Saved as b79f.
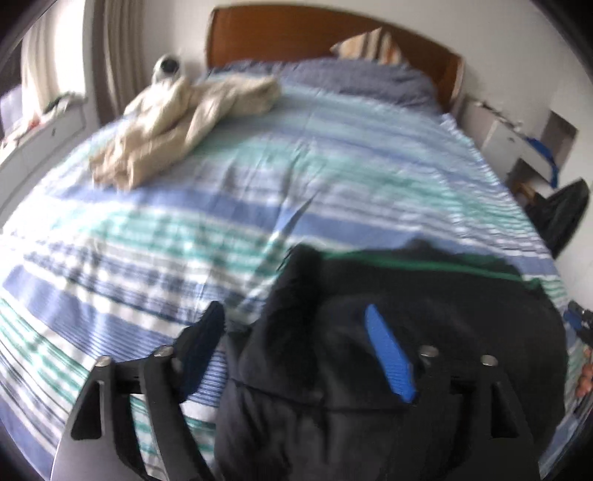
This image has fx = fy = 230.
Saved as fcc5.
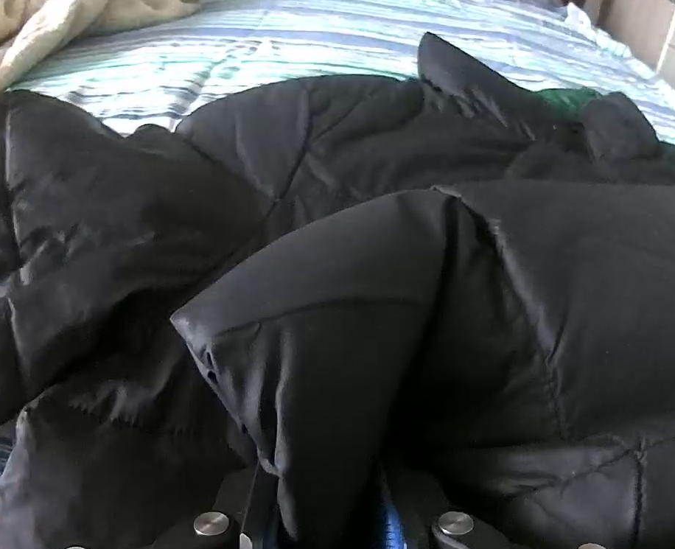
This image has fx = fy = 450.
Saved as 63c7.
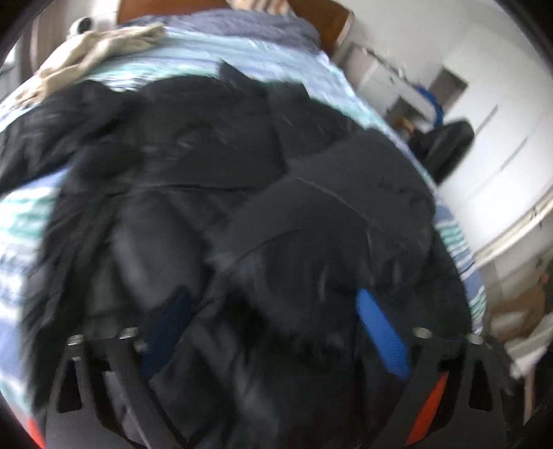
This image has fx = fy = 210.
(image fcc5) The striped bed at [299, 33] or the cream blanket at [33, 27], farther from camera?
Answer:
striped bed
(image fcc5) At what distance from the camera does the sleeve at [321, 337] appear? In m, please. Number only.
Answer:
0.084
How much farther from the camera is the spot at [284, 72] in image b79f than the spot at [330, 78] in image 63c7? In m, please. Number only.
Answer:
0.237
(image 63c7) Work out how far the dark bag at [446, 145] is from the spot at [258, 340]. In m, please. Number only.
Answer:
1.980
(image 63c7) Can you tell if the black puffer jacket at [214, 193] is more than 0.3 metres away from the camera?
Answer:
No
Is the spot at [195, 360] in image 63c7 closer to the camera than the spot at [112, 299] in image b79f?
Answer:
Yes
